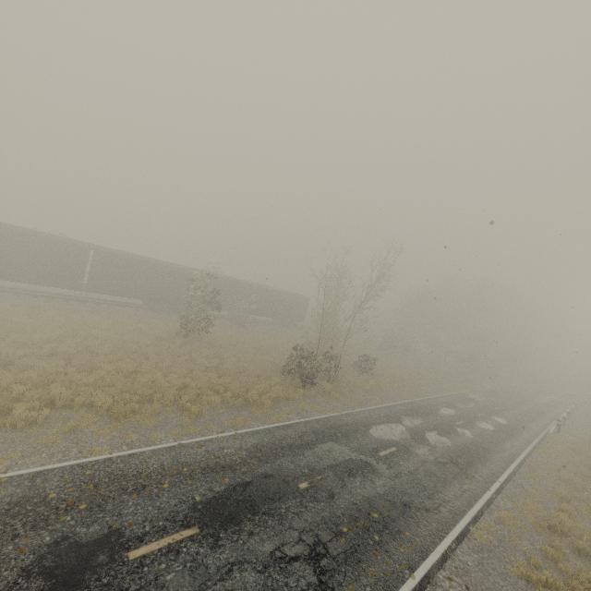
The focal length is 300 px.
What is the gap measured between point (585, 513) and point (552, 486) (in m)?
2.16

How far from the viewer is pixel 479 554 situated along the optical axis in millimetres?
9180

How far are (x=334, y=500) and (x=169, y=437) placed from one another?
622cm

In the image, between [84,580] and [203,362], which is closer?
[84,580]

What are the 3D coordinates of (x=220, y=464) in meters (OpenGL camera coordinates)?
(-2.48, -5.59, -9.75)

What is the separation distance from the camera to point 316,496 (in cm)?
942

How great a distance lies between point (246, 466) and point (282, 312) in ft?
99.2

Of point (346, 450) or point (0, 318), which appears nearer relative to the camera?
point (346, 450)

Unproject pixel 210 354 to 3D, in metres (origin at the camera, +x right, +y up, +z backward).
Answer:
(-5.88, -4.03, -20.33)

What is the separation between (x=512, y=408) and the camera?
29.4m

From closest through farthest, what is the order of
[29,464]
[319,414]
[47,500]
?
1. [47,500]
2. [29,464]
3. [319,414]

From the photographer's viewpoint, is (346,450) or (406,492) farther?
(346,450)

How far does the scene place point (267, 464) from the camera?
1041cm

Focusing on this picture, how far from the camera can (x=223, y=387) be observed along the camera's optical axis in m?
16.6

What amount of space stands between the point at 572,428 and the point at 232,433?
3438cm

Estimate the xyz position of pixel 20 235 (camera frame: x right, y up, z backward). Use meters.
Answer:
(-19.60, 4.25, -21.08)

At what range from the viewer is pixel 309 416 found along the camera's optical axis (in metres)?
15.8

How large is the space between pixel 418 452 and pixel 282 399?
24.5 feet

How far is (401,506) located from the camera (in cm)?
1004

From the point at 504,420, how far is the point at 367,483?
20.0 m

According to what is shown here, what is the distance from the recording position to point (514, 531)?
35.0 ft

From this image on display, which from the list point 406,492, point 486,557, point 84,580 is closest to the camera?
point 84,580

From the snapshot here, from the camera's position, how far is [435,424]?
19.0 meters
